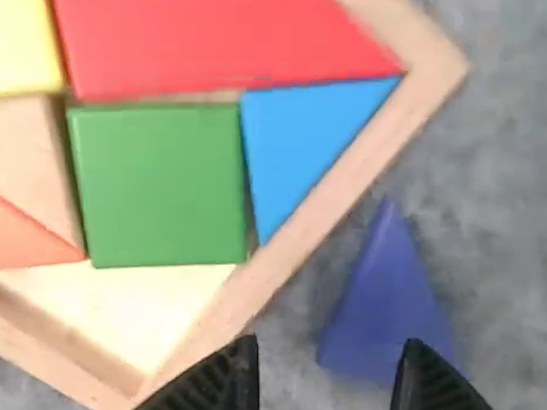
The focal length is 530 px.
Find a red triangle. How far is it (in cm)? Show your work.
Location: (209, 33)
Endpoints: (61, 43), (376, 43)
Size in the image = 376 - 61 = 315 px
Physical size ≈ 6.4 cm
Distance from the camera = focal length · physical size / size in the image = 530 · 6.4 / 315 = 10.8 cm
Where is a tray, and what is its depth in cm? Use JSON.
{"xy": [434, 71], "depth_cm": 11.5}
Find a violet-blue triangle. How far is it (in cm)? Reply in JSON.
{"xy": [383, 304], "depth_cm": 13.9}
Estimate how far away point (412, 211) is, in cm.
13.8
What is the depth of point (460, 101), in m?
0.129
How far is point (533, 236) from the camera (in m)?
0.142
